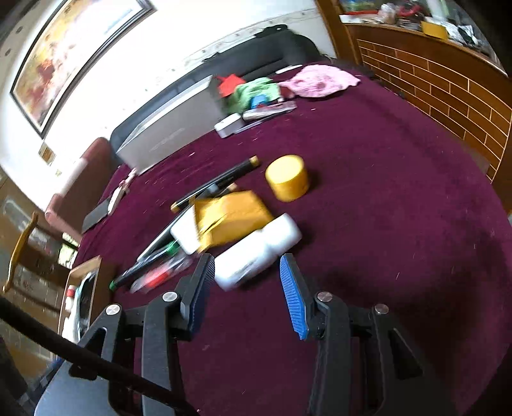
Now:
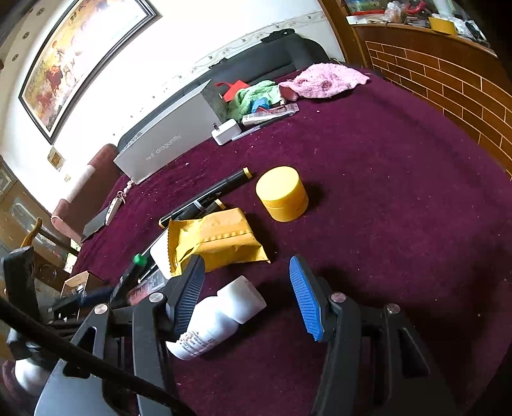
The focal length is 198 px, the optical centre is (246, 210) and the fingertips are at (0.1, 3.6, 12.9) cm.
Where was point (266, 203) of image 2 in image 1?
[274, 186]
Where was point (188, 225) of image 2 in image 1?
[210, 203]
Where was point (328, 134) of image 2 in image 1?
[323, 130]
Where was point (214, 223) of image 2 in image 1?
[233, 202]
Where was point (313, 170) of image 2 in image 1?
[311, 160]
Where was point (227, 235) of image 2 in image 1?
[244, 212]
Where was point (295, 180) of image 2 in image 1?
[301, 166]
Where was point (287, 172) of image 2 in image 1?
[294, 159]
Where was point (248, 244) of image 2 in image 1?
[262, 218]
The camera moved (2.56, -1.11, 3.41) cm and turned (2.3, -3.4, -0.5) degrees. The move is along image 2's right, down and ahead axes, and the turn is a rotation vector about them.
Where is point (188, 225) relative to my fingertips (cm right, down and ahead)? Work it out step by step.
Same point in image 1: (210, 203)
Lens distortion: small
With the camera's turn undone = (210, 203) rotated by (-2.3, 3.4, 0.5) degrees = (222, 211)
Parallax in x = 222 − 188 = 34 px
Pixels from centre = 222 − 246 = -24 px
Depth = (focal length × move right − pixels from centre × move ahead) / parallax = (198 × 2.56 − (-24) × 3.41) / 34 = (506.88 − (-81.84)) / 34 = 588.72 / 34 = 17.3 cm
Right of the camera ≈ -5.2 cm
Down from the camera ≈ 1.4 cm
Offset = (right, down, depth) − fingertips = (-5.2, 1.4, 17.3) − (0.1, 3.6, 12.9) = (-5.3, -2.2, 4.4) cm
Between the fingers? no
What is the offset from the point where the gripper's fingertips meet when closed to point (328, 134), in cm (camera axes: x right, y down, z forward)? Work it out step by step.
Same point in image 1: (323, 130)
Lens distortion: too large to triangulate
Estimated depth ≈ 21.4 cm
Right of the camera ≈ 10.1 cm
Down from the camera ≈ -9.2 cm
Offset = (right, down, depth) − fingertips = (10.1, -9.2, 21.4) − (0.1, 3.6, 12.9) = (10.0, -12.8, 8.5) cm
Between the fingers? no
